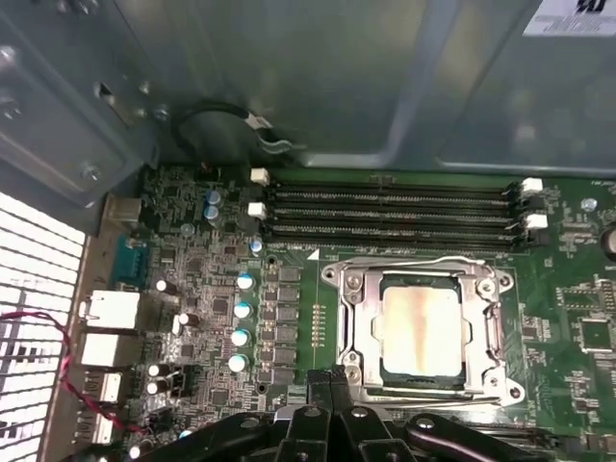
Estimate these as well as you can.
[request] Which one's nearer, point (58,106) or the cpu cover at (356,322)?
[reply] Comparing point (58,106) with the cpu cover at (356,322), the nearer to the camera is point (58,106).
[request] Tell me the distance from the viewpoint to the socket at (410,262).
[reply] In this image, the depth of the socket at (410,262) is roughly 206 mm.
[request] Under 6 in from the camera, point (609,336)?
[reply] No.
